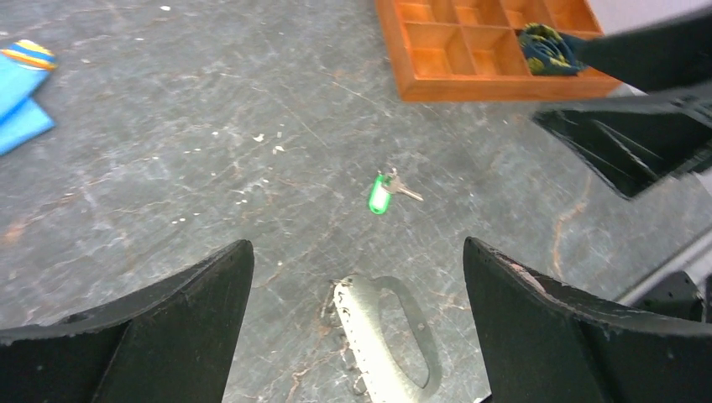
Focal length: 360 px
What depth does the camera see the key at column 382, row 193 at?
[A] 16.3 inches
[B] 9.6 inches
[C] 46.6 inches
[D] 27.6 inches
A
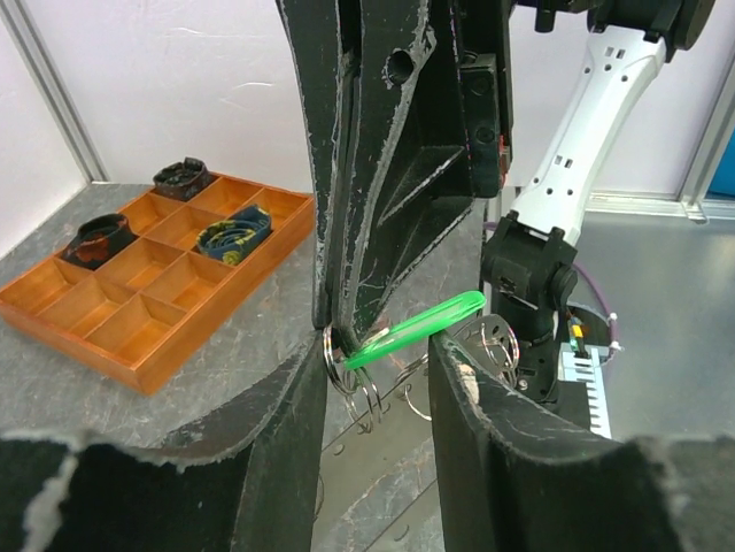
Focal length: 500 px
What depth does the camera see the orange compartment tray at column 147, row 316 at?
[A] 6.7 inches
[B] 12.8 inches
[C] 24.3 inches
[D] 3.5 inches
C
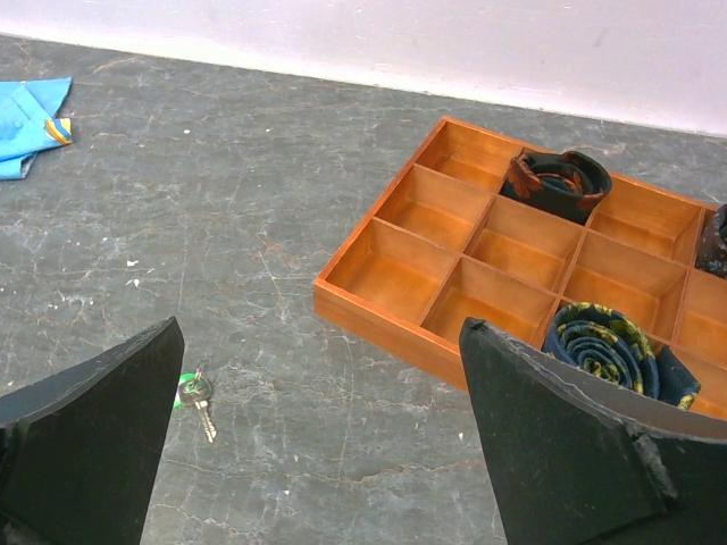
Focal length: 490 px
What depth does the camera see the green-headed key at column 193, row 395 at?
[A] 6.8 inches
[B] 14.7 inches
B
